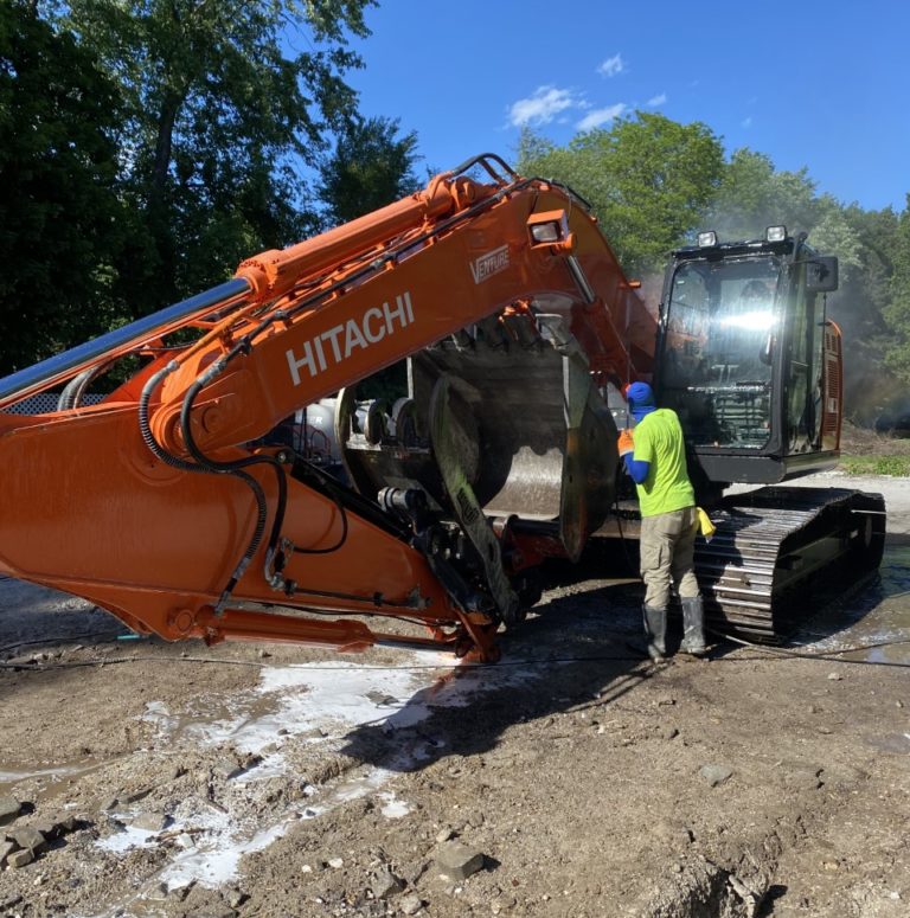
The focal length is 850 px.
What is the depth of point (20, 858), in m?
3.070
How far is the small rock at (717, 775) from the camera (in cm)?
372.9
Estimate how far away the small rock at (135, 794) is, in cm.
359.8
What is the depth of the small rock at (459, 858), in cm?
300.0
